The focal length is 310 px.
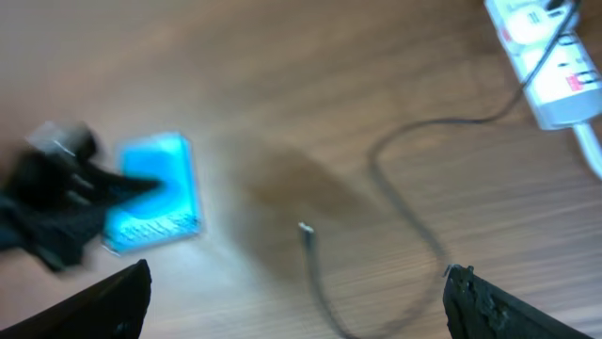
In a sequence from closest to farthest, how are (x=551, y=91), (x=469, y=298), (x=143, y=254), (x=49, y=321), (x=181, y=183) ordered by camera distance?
(x=49, y=321) < (x=469, y=298) < (x=181, y=183) < (x=551, y=91) < (x=143, y=254)

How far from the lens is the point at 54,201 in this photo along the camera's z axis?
24.2cm

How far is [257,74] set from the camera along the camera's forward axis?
50.6 centimetres

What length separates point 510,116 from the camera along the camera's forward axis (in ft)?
1.303

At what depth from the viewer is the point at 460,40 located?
1.420ft

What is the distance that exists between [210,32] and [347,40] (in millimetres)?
250

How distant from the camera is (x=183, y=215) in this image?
247 millimetres

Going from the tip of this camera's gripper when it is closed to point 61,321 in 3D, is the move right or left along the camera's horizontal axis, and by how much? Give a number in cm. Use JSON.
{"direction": "left", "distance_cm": 4.7}

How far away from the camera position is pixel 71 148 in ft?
0.952

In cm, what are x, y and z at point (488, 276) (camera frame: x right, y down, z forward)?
(23.2, 13.1, 36.9)

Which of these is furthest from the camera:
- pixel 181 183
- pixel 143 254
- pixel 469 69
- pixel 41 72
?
pixel 41 72

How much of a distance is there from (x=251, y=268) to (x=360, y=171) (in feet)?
0.693

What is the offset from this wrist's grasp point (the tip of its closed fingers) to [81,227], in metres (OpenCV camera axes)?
(-0.177, 0.013, 0.153)

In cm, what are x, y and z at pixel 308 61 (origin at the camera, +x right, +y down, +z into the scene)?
(1.6, -17.1, 48.7)

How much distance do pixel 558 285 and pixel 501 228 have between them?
8.2 cm

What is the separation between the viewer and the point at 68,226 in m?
0.242

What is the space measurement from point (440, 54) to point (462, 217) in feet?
0.764

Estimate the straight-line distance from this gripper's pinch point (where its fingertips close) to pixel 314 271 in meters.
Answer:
0.344

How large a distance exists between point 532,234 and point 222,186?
1.387 feet

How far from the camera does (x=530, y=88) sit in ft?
1.282

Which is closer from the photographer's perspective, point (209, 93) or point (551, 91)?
point (551, 91)

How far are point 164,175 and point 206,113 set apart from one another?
0.260m

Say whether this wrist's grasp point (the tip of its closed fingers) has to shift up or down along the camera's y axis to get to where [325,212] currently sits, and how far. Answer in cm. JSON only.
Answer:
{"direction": "down", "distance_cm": 2.7}

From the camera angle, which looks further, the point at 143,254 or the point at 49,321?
the point at 143,254

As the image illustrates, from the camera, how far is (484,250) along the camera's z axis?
1.230ft

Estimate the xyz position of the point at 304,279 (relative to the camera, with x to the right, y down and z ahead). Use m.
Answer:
(0.009, 0.153, 0.423)

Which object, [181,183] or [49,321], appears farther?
[181,183]
